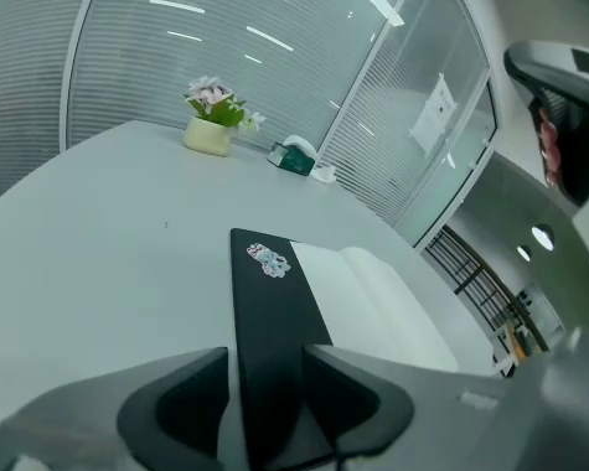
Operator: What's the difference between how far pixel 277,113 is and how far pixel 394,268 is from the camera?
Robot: Around 339 mm, I think.
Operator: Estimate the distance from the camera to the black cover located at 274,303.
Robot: Around 138 mm.
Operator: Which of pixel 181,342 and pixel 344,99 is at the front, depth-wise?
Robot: Pixel 181,342, by the look of it.
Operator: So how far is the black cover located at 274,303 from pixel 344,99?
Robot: About 954 mm.
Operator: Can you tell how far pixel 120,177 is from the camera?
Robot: The depth is 173 mm.
